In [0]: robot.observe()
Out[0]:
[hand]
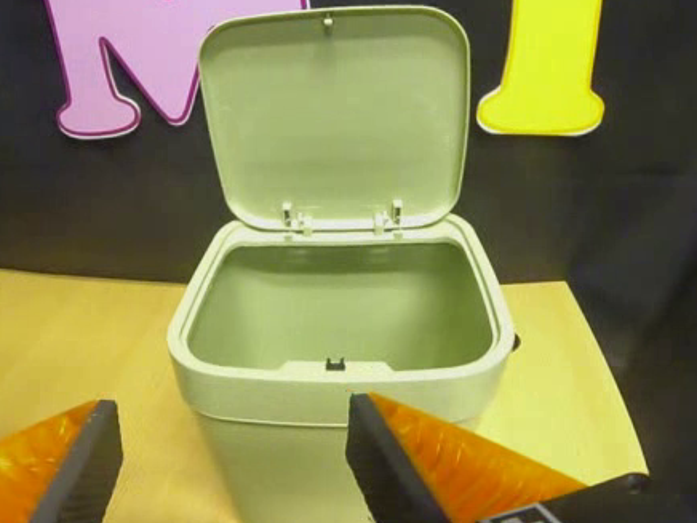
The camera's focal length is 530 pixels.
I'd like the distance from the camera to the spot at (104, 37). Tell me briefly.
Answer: Roughly 457 mm.
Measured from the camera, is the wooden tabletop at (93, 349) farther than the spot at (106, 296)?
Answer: No
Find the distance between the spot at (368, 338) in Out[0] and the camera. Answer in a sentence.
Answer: That's 482 mm.
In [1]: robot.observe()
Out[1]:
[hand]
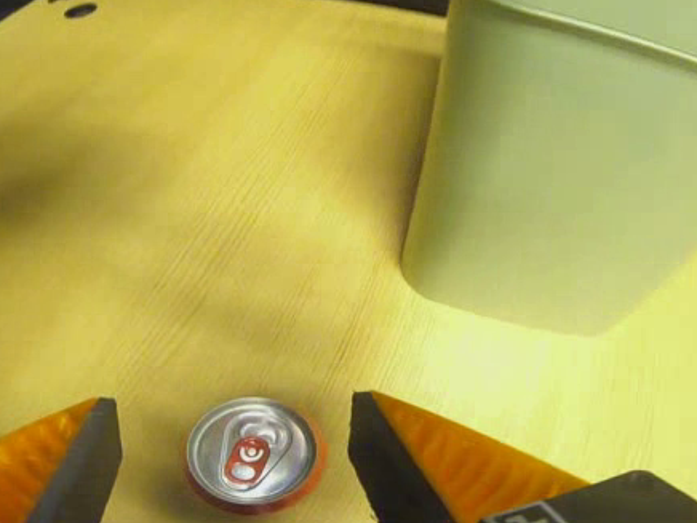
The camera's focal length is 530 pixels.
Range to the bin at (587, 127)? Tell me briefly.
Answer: 193 mm from the camera.
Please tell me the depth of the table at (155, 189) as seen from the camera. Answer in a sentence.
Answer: It's roughly 387 mm from the lens.
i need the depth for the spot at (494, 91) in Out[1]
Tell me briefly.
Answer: 196 mm, roughly.
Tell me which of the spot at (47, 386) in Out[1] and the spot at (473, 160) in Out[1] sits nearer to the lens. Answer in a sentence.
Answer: The spot at (473, 160) in Out[1] sits closer.
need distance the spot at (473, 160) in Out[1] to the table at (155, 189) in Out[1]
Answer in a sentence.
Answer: The distance is about 262 mm.
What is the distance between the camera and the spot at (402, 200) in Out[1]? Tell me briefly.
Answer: Roughly 407 mm from the viewpoint.
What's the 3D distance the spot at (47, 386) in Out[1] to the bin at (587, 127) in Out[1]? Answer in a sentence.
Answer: It comes to 339 mm.
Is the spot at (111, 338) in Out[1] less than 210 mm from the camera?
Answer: No
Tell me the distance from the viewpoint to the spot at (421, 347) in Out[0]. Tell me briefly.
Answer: Depth: 452 mm.
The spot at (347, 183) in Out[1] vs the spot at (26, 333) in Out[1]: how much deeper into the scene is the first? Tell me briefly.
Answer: Roughly 115 mm farther from the camera.
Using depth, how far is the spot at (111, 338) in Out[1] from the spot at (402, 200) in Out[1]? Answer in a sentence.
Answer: I'd say 247 mm.
